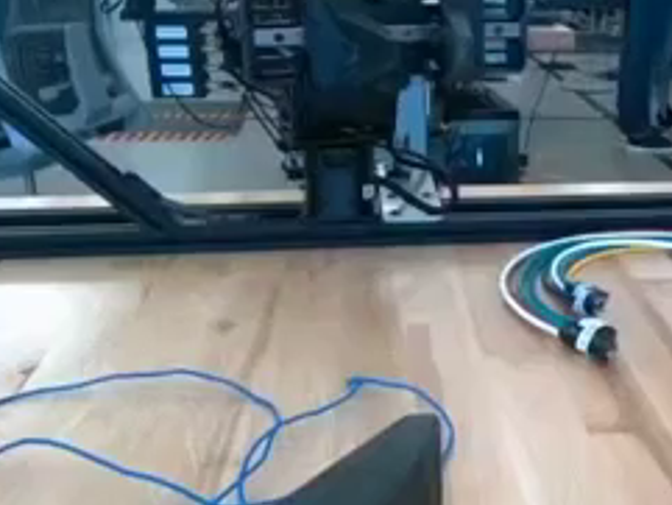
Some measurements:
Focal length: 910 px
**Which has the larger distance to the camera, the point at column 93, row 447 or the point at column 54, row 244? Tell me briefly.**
That's the point at column 54, row 244.

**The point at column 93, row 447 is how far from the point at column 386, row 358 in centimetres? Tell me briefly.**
Close to 16.9 cm.

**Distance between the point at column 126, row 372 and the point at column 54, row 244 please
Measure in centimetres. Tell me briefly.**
Straight line: 24.1 cm.

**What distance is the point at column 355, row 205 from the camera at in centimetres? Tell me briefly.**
It's 76.8 cm away.

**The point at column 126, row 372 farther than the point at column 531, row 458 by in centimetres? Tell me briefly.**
It's 12.7 cm farther away.

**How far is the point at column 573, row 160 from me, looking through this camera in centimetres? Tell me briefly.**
Its depth is about 379.8 cm.

